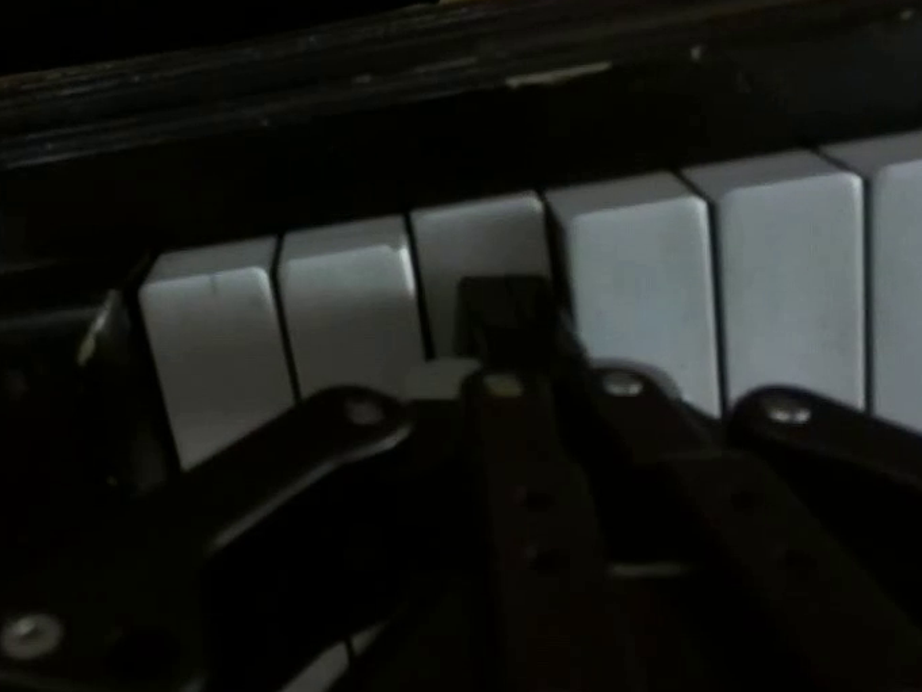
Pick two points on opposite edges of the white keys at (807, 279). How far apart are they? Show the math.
Physical size: about 2.3 cm
Edges: (719, 281), (864, 279)
Size in the image = sqrt((864 - 719)^2 + (281 - 279)^2) = 145 px
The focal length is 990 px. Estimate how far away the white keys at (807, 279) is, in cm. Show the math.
Depth = focal length * physical size / size in the image = 990 * 2.3 / 145 = 15.7 cm
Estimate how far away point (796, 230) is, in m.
0.155
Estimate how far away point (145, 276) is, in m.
0.168
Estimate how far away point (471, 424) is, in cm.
11.8
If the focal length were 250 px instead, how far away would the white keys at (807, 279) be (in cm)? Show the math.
Depth = focal length * physical size / size in the image = 250 * 2.3 / 145 = 4.0 cm
